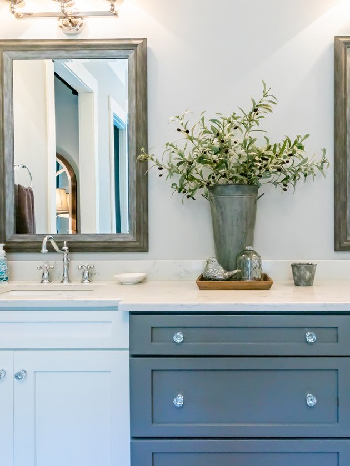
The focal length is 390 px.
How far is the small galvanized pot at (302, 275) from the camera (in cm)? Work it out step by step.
Endpoints: (290, 266), (316, 266)
True size: about 10.8 cm
Size in pixels = 316 - 290 = 26 px
Distance from the camera = focal length * true size / size in pixels = 390 * 10.8 / 26 = 162.0 cm
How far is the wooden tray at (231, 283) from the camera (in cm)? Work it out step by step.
Endpoints: (195, 281), (273, 281)
True size: about 30.3 cm
Size in pixels = 273 - 195 = 78 px
Distance from the camera = focal length * true size / size in pixels = 390 * 30.3 / 78 = 151.5 cm
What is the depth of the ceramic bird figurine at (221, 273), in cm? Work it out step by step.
Endpoints: (203, 271), (240, 271)
True size: about 15.2 cm
Size in pixels = 240 - 203 = 37 px
Distance from the camera = focal length * true size / size in pixels = 390 * 15.2 / 37 = 160.2 cm
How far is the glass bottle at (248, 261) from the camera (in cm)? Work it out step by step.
Endpoints: (248, 245), (248, 280)
True size: about 14.4 cm
Size in pixels = 280 - 245 = 35 px
Distance from the camera = focal length * true size / size in pixels = 390 * 14.4 / 35 = 160.5 cm
